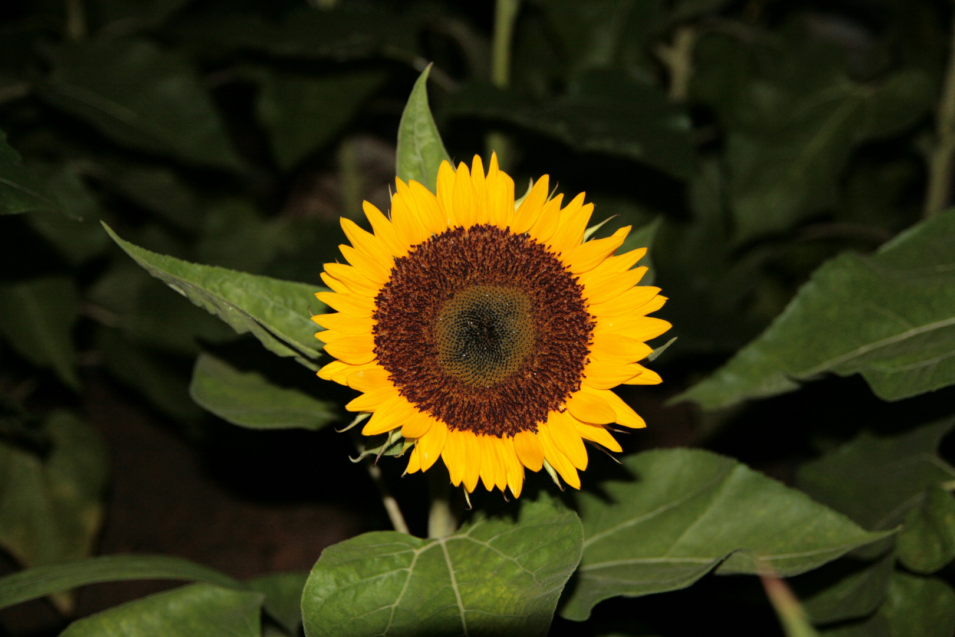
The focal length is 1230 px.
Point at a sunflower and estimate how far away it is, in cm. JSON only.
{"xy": [487, 327], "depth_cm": 52.8}
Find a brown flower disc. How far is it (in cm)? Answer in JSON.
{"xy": [483, 331], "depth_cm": 52.6}
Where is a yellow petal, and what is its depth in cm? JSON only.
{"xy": [631, 327], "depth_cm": 51.4}
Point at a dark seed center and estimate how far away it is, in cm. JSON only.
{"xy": [484, 334], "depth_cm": 52.5}
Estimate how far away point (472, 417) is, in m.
0.513
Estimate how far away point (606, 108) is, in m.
0.757
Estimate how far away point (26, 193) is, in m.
0.510
